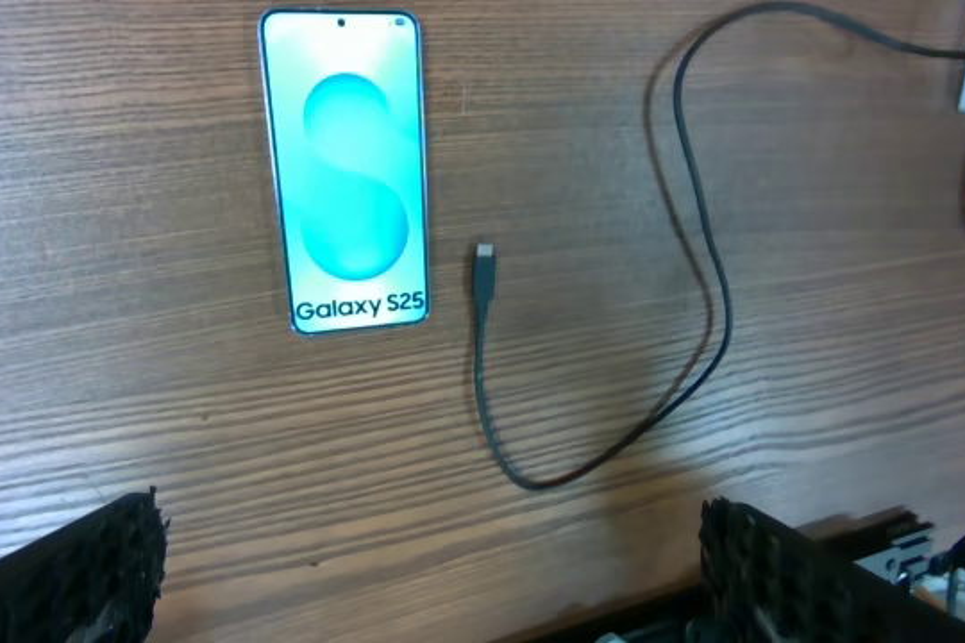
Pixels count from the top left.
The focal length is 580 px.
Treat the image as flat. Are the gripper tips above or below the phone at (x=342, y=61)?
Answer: Below
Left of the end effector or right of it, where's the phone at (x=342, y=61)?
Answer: Left
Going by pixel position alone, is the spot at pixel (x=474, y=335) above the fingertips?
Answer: Yes
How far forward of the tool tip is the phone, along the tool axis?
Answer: 20.8 cm
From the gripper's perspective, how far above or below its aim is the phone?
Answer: Up 6.4 cm
